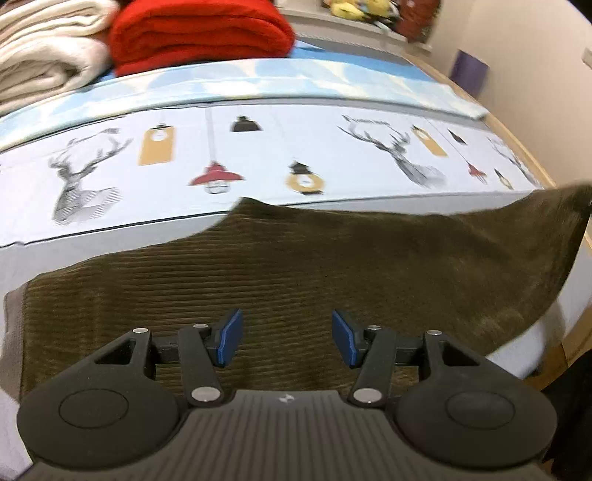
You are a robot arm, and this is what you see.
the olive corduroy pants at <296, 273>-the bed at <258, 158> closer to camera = The olive corduroy pants.
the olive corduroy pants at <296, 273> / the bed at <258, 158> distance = 232 mm.
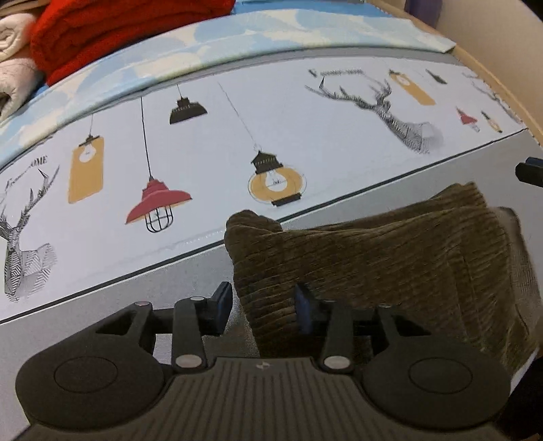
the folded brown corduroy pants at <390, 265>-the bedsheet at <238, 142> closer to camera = The folded brown corduroy pants.
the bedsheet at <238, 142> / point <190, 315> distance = 262 mm.
